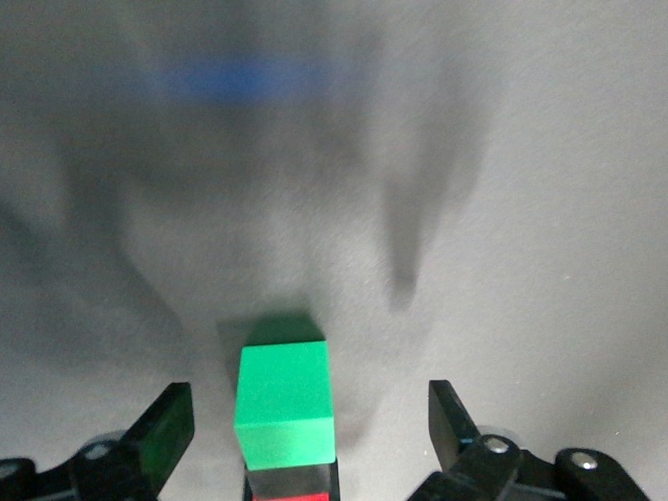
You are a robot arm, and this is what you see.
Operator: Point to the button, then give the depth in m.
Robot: I can't tell, because I don't see any button.
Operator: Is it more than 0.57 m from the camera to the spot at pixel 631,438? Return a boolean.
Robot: false
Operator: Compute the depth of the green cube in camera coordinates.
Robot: 0.141 m
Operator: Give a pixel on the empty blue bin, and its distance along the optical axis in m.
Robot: I don't see the empty blue bin anywhere in the frame.
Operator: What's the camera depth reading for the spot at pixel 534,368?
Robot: 0.204 m
